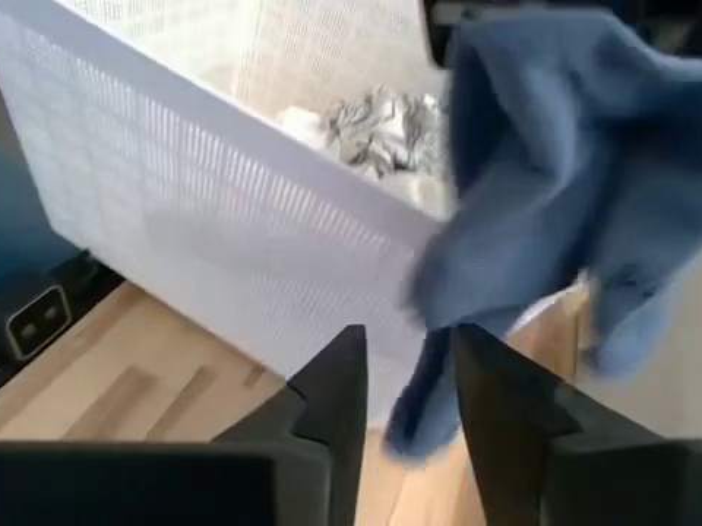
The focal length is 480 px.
Question: From where this photo was taken, how far away is point column 278, row 24? Use cm.
Answer: Approximately 49.3 cm.

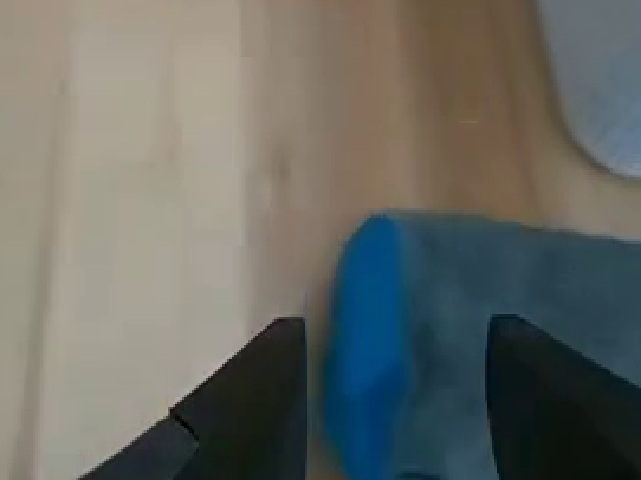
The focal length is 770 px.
Question: From where this photo was taken, how far away is point column 327, row 232? Use cm.
Answer: Approximately 18.9 cm.

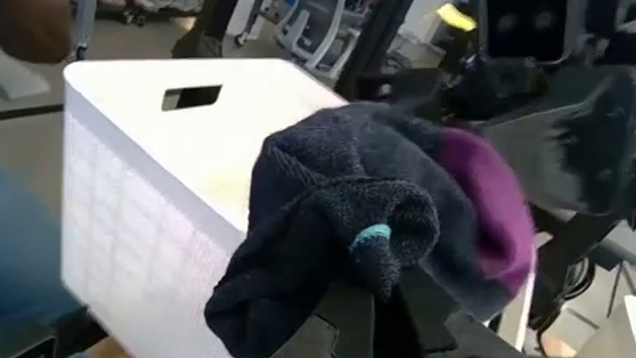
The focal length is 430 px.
Question: From where this photo was taken, how far away is point column 535, row 113? Use cm.
Answer: Approximately 17.4 cm.

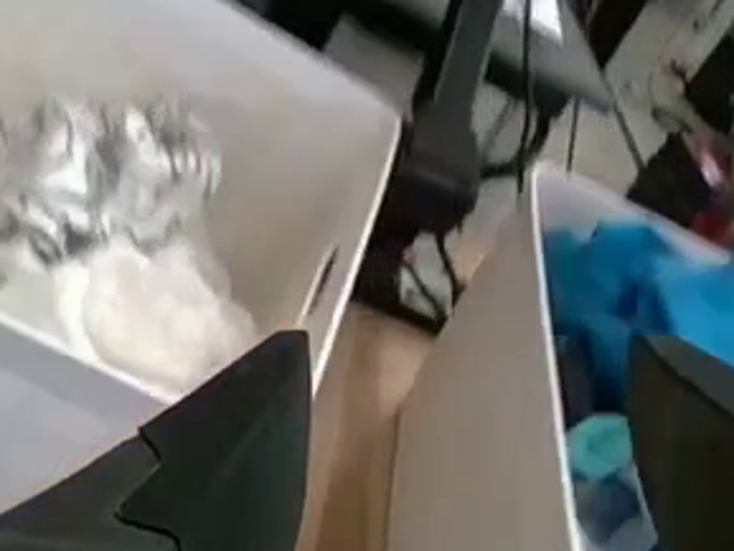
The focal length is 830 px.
Question: From where this photo was taken, how far away is point column 120, row 239? Use cm.
Answer: Approximately 39.3 cm.

